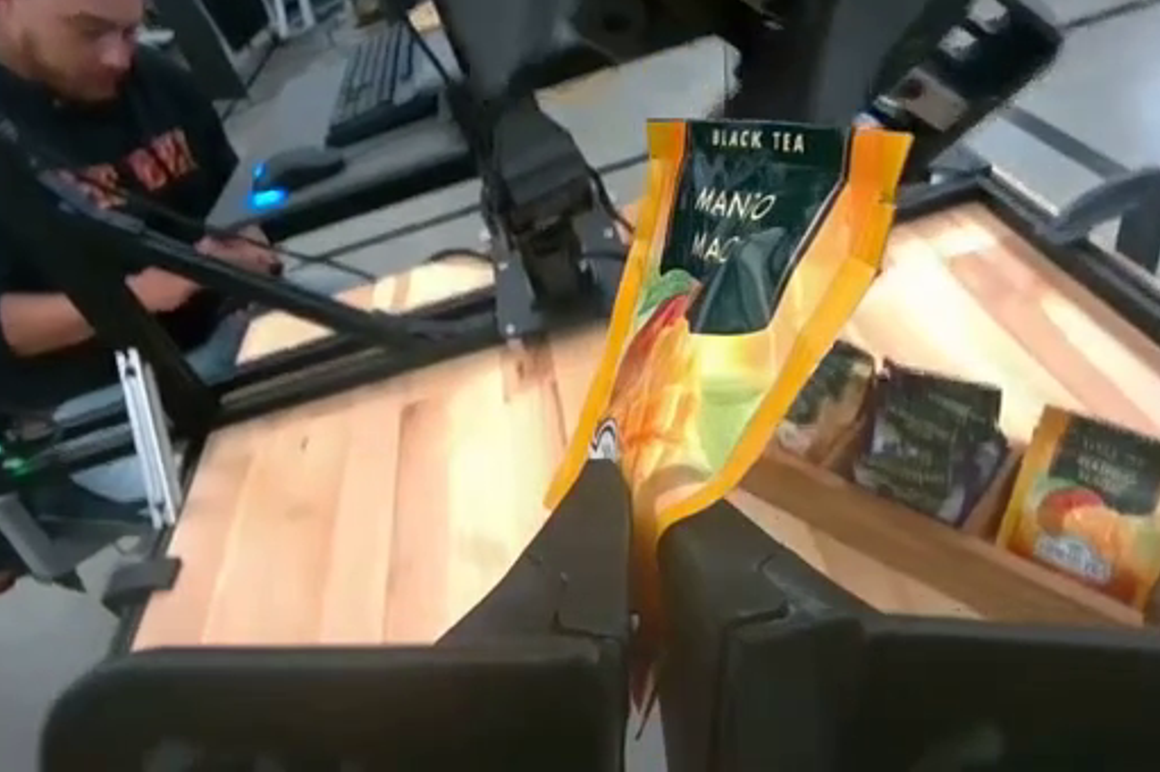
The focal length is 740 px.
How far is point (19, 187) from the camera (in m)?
0.526
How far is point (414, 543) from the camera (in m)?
0.515
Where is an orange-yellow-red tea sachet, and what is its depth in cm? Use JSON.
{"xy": [766, 219], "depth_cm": 10.4}
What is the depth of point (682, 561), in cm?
7.4
